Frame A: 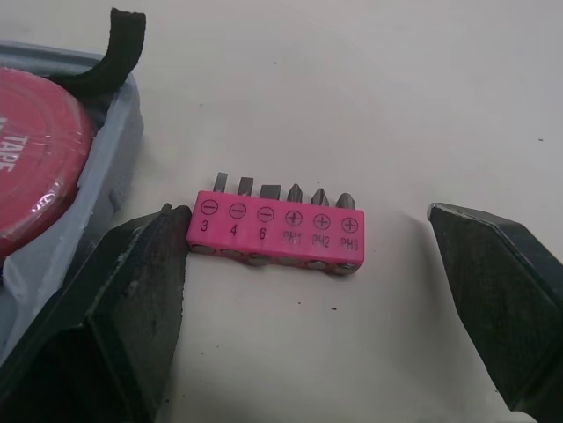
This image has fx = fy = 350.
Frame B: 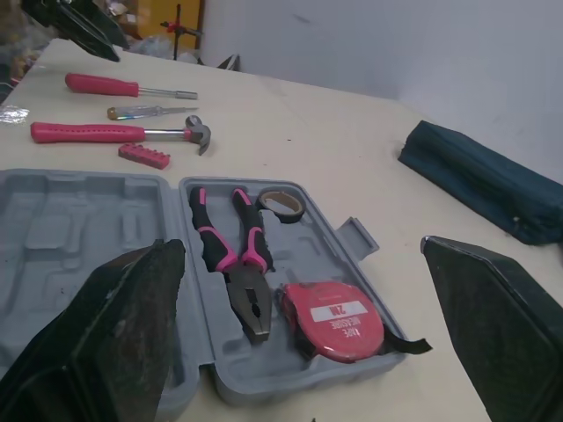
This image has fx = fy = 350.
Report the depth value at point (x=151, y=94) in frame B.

19.6 inches

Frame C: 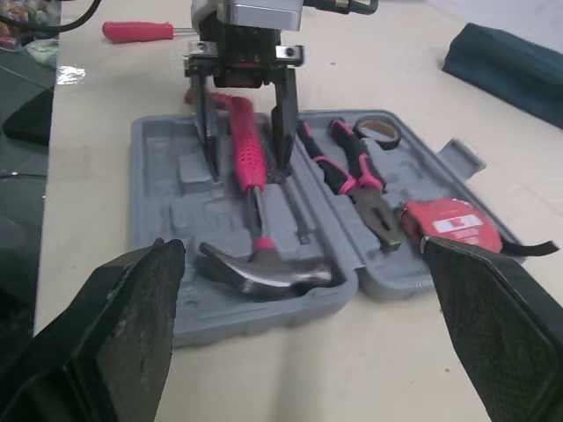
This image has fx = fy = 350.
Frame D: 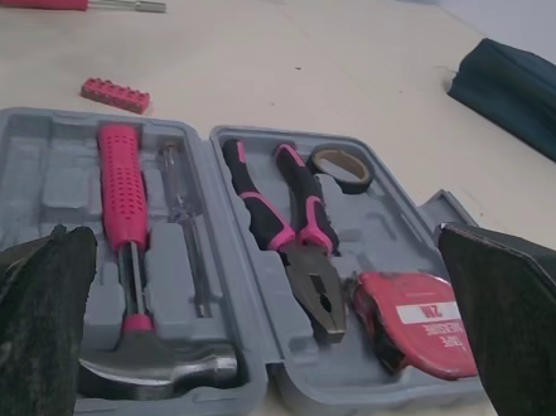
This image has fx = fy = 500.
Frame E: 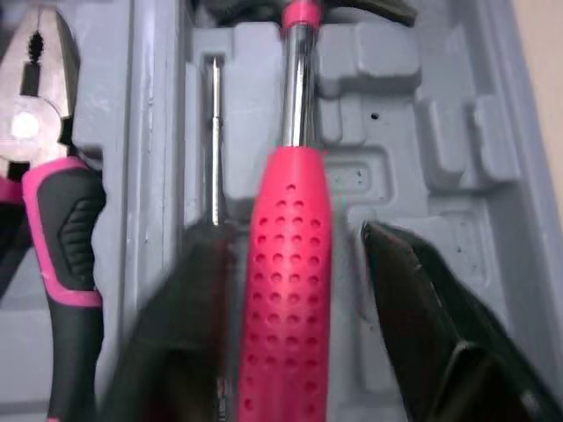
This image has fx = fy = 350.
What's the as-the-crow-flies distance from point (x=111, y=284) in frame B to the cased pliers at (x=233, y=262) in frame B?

6.8 inches

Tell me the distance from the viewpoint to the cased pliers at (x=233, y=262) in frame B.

9.3 inches

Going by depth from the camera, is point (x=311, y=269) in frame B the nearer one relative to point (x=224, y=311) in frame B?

no

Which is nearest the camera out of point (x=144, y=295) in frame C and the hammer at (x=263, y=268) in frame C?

point (x=144, y=295) in frame C

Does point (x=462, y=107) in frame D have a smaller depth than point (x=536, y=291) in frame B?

no

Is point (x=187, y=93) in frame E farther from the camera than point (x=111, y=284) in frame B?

yes

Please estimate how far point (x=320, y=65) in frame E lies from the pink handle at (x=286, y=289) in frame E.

2.8 inches

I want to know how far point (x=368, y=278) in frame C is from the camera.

8.0 inches

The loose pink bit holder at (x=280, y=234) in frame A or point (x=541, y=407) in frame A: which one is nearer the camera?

point (x=541, y=407) in frame A

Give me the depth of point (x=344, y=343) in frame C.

7.3 inches

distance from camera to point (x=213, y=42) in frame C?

9.0 inches

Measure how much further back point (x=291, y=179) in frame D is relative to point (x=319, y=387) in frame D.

4.4 inches

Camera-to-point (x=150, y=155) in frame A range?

4.3 inches

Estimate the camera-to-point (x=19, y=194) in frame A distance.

3.0 inches

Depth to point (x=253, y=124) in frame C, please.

11.0 inches

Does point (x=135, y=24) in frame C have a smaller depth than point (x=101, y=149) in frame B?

no

